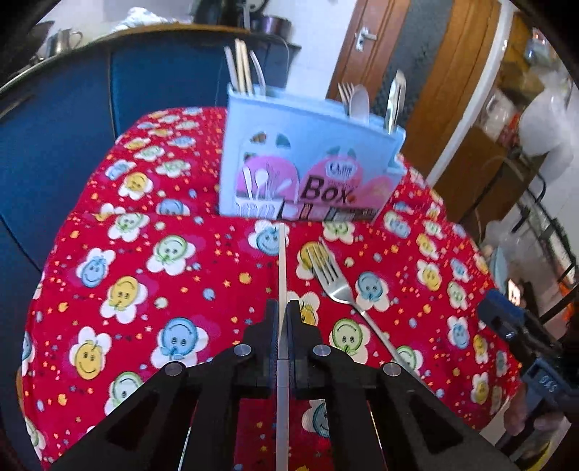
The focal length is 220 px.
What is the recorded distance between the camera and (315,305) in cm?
16.5

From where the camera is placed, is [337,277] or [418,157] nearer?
[337,277]

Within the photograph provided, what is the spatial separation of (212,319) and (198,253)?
2.21 inches

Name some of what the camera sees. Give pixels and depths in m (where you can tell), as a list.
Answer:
- long white chopstick [282, 261]
- light blue utensil box [308, 174]: 0.179 m
- steel fork [333, 281]: 0.182 m

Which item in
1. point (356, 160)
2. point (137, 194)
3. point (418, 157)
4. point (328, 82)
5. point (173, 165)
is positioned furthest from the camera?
point (418, 157)

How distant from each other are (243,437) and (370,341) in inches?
4.53

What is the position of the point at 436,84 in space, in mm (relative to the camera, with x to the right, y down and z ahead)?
(927, -999, 846)

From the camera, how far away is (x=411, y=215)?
295 mm

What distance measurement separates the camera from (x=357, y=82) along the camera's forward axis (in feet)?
3.446

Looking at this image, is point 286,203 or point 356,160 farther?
point 286,203

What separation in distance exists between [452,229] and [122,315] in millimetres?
426

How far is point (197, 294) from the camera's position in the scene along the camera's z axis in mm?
150

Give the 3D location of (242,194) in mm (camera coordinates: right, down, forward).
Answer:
(-36, -46, 187)

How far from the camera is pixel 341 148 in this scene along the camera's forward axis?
0.542 feet

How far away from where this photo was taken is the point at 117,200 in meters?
0.189

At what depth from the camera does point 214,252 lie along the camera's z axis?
0.175 m

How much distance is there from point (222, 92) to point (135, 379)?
0.981 m

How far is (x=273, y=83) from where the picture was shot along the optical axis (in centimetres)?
106.4
